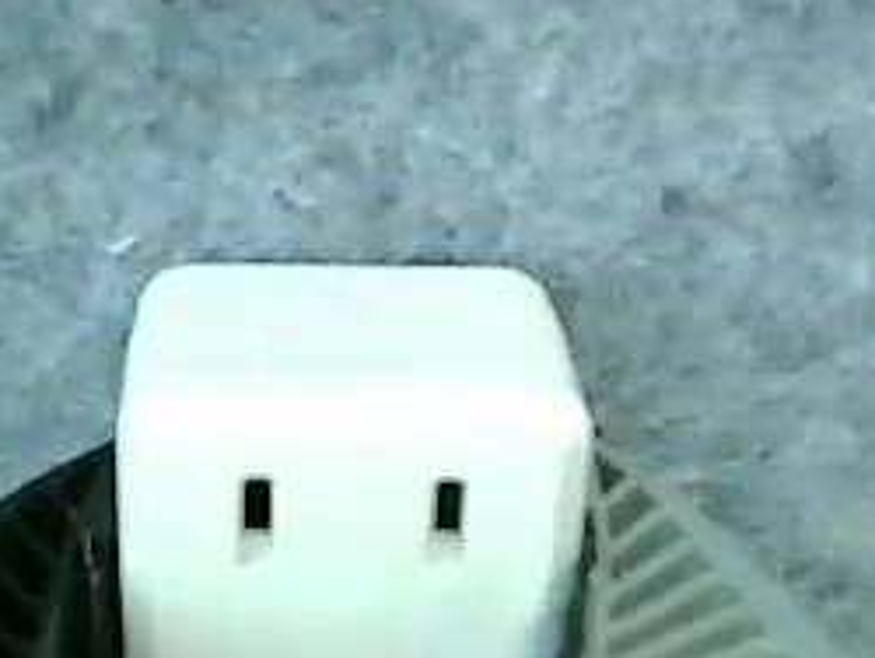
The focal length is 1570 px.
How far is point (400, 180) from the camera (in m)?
0.116
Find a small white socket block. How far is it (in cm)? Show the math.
Position in the image: (358, 446)
Opposite edges: (124, 616), (551, 616)
Span in the image = 551 - 124 = 427 px
Real span: about 3.1 cm
Depth = focal length * real span / span in the image = 1570 * 3.1 / 427 = 11.4 cm
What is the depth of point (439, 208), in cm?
11.6
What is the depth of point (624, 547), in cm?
11.1
